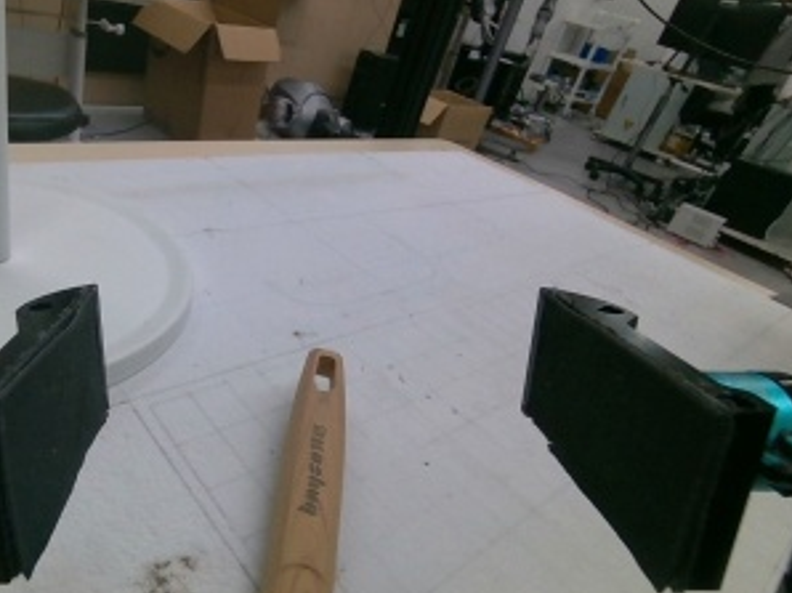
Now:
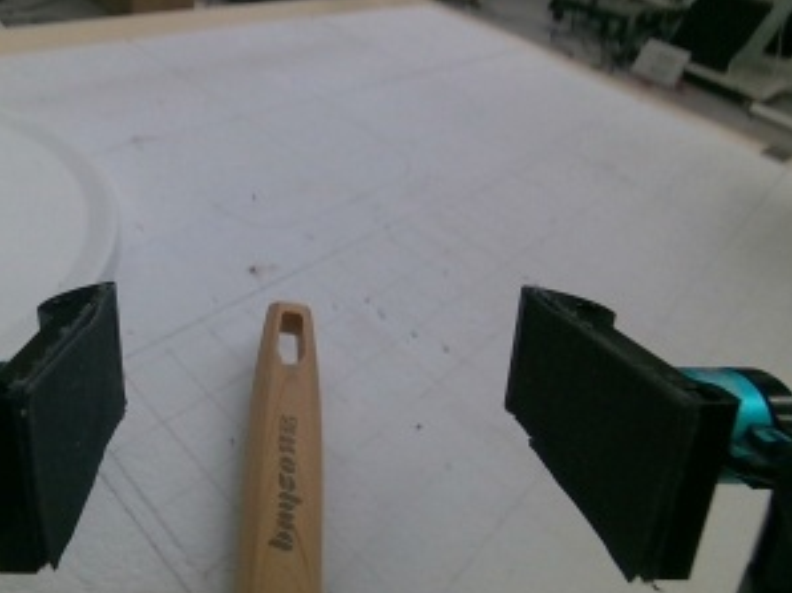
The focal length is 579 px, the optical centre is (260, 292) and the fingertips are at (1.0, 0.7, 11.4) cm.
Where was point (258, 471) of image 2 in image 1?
[292, 463]
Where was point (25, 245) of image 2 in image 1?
[120, 294]
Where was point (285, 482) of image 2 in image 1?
[314, 469]
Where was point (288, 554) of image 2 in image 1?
[313, 518]
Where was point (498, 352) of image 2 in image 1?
[500, 419]
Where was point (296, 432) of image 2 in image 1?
[325, 437]
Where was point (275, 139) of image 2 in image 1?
[321, 241]
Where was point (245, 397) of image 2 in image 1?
[284, 421]
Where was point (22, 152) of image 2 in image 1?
[121, 229]
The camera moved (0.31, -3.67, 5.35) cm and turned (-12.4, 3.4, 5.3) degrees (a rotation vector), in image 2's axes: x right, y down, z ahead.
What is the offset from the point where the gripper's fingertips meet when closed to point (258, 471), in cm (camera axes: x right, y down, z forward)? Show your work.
Match in image 1: (292, 463)
Lens distortion: small
Without the rotation = (292, 463) rotated by (12.4, -3.4, -5.3) degrees = (266, 331)
Parallax in y = 331 - 471 = -140 px
Pixels from centre = 331 - 292 = 39 px
Depth = (focal length · move down - pixels from centre · move ahead) / parallax = (579 · (-3.67) - 39 · 5.35) / (-140) = (-2124.93 - 208.65) / (-140) = -2333.58 / (-140) = 16.7 cm
Right of the camera = (x - centre x) · depth / focal length = (258 - 260) · 16.7 / 579 = -0.1 cm
Down from the camera = (y - centre y) · depth / focal length = (471 - 292) · 16.7 / 579 = 5.2 cm
From the fingertips = (right, down, depth) - fingertips = (-0.1, 5.2, 16.7) - (1.0, 0.7, 11.4) = (-1.1, 4.5, 5.3) cm
Is that point where the fingertips would close? no
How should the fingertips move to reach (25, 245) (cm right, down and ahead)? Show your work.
Match in image 1: (120, 294)
Lens distortion: small
Without the rotation = (120, 294) rotated by (12.4, -3.4, -5.3) degrees = (75, 181)
Parallax in y = 181 - 245 = -64 px
Pixels from centre = 181 - 292 = -111 px
Depth = (focal length · move down - pixels from centre · move ahead) / parallax = (579 · (-3.67) - (-111) · 5.35) / (-64) = (-2124.93 - (-593.85)) / (-64) = -1531.08 / (-64) = 23.9 cm
Right of the camera = (x - centre x) · depth / focal length = (25 - 260) · 23.9 / 579 = -9.7 cm
Down from the camera = (y - centre y) · depth / focal length = (245 - 292) · 23.9 / 579 = -1.9 cm
From the fingertips = (right, down, depth) - fingertips = (-9.7, -1.9, 23.9) - (1.0, 0.7, 11.4) = (-10.7, -2.6, 12.5) cm
Is that point where the fingertips would close? no
